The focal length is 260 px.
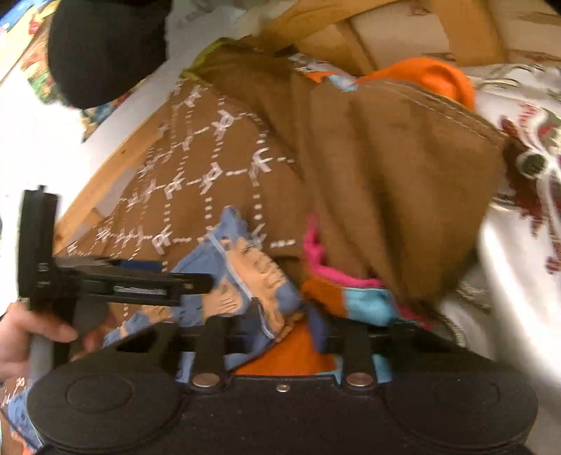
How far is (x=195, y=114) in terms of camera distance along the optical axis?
12.42 inches

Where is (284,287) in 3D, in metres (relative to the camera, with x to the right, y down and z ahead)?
(0.000, 0.027, 0.156)

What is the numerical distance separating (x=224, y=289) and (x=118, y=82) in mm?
356

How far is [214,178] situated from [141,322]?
18.4 centimetres

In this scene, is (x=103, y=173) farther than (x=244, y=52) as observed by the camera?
Yes

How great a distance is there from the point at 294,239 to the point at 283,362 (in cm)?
8.1

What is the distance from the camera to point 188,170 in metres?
0.302

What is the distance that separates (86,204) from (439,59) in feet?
2.297

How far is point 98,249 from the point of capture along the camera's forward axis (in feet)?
1.529

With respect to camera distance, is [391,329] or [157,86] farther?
[157,86]

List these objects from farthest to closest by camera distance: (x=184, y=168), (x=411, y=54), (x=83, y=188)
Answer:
(x=83, y=188) > (x=184, y=168) > (x=411, y=54)

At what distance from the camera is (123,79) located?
283 mm

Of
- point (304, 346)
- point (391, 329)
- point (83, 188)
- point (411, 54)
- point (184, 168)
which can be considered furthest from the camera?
point (83, 188)

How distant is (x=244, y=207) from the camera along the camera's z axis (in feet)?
0.765

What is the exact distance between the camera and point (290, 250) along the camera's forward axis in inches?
6.87

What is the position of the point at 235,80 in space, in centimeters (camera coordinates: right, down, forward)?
(-6.4, -21.5, 29.2)

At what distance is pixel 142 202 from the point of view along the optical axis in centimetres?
37.5

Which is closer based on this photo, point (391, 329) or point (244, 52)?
point (391, 329)

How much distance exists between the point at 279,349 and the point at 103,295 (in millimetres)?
121

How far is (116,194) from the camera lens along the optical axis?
51.0 cm

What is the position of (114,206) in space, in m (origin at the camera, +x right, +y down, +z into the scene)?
(-0.398, -0.087, 0.520)

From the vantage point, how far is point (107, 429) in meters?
0.033

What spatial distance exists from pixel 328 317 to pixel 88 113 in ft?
2.279
